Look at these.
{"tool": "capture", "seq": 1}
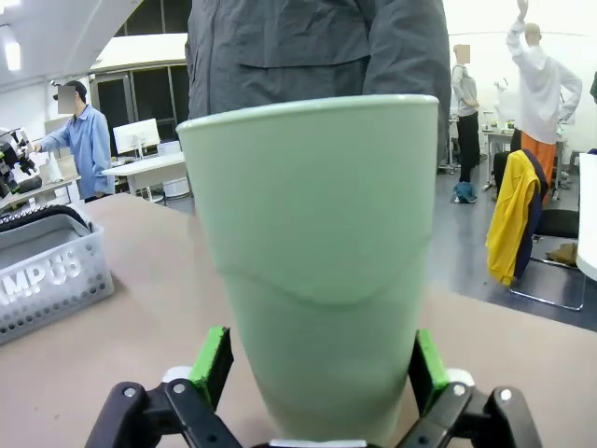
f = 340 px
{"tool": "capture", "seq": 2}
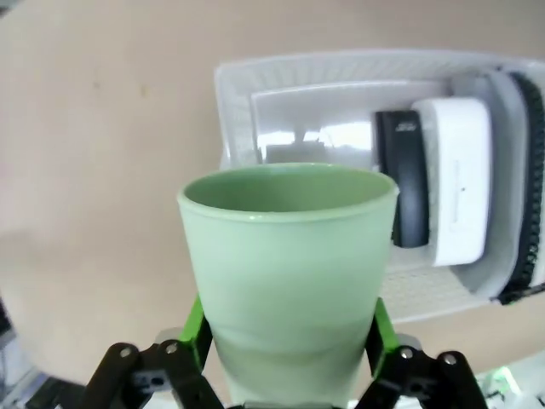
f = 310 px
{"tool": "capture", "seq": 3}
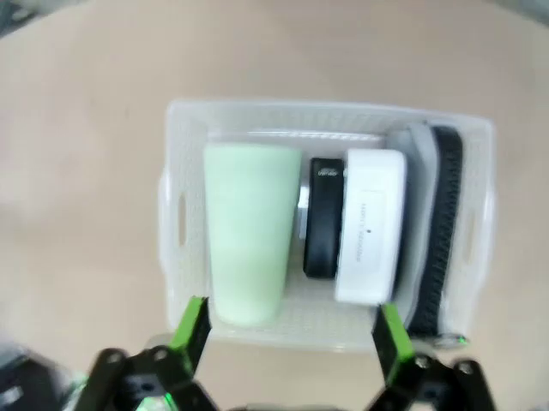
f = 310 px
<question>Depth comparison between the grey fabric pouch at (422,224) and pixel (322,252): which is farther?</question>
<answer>pixel (322,252)</answer>
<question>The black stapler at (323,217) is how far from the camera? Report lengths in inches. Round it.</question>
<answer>11 inches.</answer>
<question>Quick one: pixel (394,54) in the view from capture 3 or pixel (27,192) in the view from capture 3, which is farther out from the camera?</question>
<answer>Probably pixel (27,192) in the view from capture 3.</answer>
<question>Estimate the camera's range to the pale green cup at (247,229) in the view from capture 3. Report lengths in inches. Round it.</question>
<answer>I'd estimate 10 inches.</answer>
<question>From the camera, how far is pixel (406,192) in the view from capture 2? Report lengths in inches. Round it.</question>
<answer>Looks like 9 inches.</answer>
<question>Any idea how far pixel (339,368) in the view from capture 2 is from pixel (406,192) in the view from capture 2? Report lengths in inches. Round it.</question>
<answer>Somewhere around 7 inches.</answer>
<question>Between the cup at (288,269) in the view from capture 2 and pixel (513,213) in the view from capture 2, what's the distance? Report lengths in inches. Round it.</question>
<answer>About 8 inches.</answer>
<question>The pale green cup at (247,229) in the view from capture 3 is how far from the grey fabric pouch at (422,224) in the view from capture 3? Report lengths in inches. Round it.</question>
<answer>That's roughly 6 inches.</answer>
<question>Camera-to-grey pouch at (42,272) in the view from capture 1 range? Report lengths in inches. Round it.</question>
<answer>About 11 inches.</answer>
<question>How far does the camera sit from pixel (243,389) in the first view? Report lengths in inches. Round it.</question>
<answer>It's 8 inches away.</answer>
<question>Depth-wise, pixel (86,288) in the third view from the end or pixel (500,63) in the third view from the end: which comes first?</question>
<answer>It looks like pixel (86,288) in the third view from the end is nearer.</answer>
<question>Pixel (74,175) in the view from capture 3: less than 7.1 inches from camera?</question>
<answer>Nope</answer>
